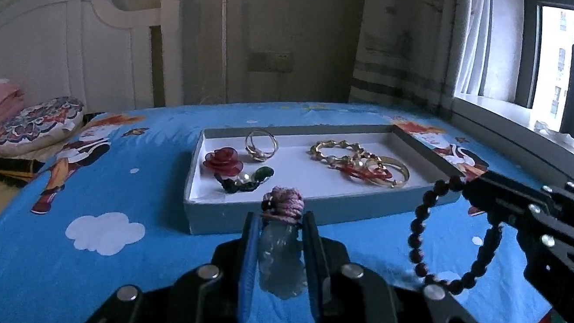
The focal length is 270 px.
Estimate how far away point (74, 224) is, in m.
0.20
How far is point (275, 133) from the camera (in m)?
0.37
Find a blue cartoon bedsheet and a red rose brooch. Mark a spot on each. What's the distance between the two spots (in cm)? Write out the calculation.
Blue cartoon bedsheet: pixel (98, 223), depth ≈ 21.3 cm
Red rose brooch: pixel (225, 162), depth ≈ 29.4 cm
Offset across the image ≈ 12.9 cm
Depth offset = 29.4 - 21.3 = 8.1 cm
Straight-line distance = √(offset across the image² + depth offset²) = √(12.9² + 8.1²) = 15.2 cm
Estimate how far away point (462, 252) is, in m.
0.19
